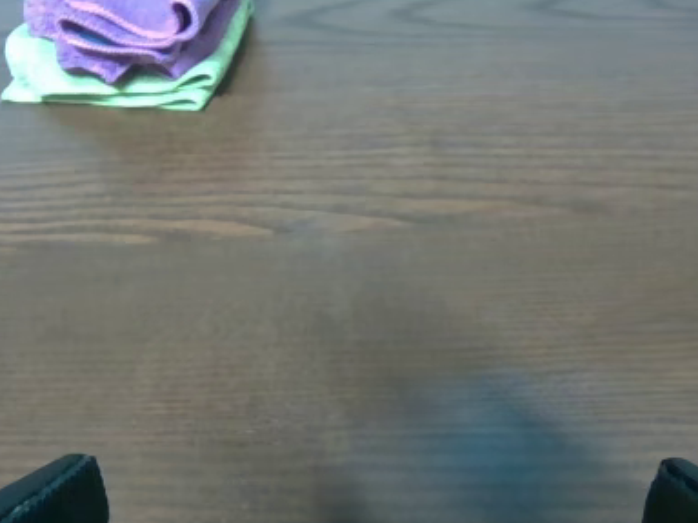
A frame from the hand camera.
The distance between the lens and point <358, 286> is 29.0 centimetres.
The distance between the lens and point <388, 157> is 35.9 centimetres.
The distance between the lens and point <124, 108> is 41.5 centimetres.
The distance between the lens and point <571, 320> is 26.7 centimetres.
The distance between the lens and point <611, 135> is 36.2 centimetres.
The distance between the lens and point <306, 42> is 46.6 centimetres.
